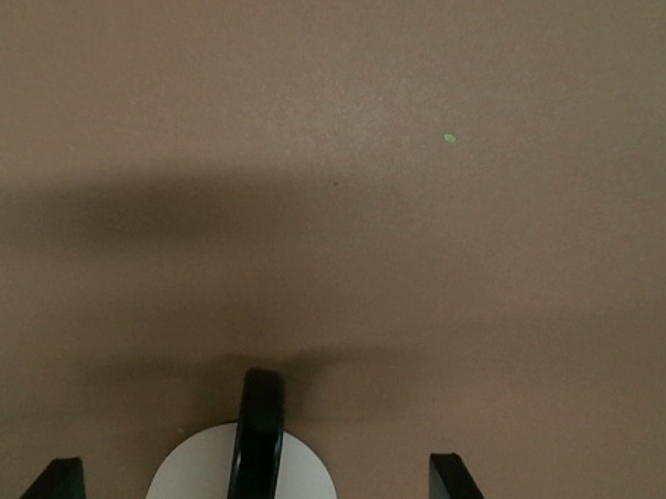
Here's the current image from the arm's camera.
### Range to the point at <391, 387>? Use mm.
The distance from the camera to the point at <391, 387> is 268 mm.

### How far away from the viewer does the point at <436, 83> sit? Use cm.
The point at <436, 83> has a depth from the camera of 25.0 cm.

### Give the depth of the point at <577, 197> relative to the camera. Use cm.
The distance between the lens and the point at <577, 197> is 26.2 cm.

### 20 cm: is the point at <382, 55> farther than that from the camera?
yes

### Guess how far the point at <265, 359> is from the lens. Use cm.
The point at <265, 359> appears at a camera distance of 26.1 cm.

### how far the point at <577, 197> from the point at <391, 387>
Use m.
Straight-line distance, the point at <577, 197> to the point at <391, 387>: 0.118 m.

